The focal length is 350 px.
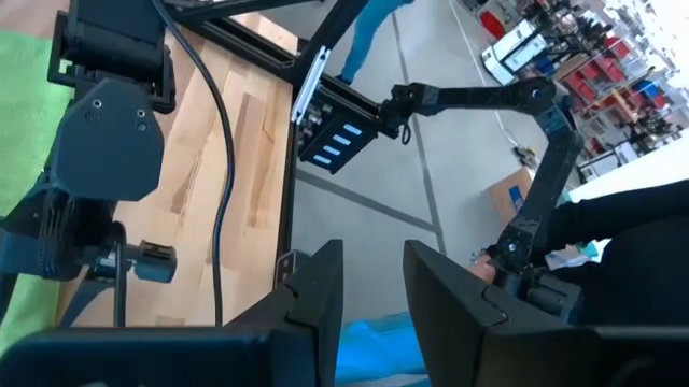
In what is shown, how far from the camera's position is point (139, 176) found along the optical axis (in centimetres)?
22.1

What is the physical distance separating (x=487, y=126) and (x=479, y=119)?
127mm

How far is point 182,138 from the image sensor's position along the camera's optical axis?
504mm

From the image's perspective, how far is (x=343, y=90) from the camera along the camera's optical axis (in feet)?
2.54

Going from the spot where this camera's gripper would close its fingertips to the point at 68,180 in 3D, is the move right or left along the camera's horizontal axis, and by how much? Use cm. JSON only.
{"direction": "left", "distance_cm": 17.4}

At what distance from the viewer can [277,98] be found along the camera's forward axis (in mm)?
678

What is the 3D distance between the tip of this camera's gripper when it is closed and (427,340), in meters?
0.03

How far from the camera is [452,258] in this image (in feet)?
7.36

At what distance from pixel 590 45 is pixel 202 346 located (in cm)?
559.0

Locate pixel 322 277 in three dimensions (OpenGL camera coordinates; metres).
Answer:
(-0.005, -0.018, -0.077)

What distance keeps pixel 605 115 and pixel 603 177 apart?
1.04m

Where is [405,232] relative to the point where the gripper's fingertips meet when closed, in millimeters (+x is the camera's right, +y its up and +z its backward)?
(338, -198, -1970)

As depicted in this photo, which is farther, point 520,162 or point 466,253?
point 520,162

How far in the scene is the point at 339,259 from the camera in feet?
0.30

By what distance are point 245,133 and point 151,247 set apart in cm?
34.8

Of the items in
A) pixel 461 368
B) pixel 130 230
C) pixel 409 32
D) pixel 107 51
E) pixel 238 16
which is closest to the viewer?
pixel 461 368

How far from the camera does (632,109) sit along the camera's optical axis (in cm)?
422.4

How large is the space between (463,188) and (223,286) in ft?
8.70

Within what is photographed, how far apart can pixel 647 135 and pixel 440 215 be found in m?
3.55

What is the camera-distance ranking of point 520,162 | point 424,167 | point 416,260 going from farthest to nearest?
point 520,162, point 424,167, point 416,260

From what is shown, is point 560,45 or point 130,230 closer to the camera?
point 130,230

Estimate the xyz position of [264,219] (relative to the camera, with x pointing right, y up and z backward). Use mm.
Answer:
(-123, -35, -520)

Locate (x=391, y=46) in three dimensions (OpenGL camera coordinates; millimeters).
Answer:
(408, 1373, -3185)

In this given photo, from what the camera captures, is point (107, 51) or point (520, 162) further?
point (520, 162)

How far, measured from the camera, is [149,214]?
0.42 m

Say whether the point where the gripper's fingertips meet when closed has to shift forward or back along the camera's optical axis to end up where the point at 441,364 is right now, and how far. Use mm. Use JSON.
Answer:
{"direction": "back", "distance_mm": 33}

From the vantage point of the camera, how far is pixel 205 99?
0.57 meters
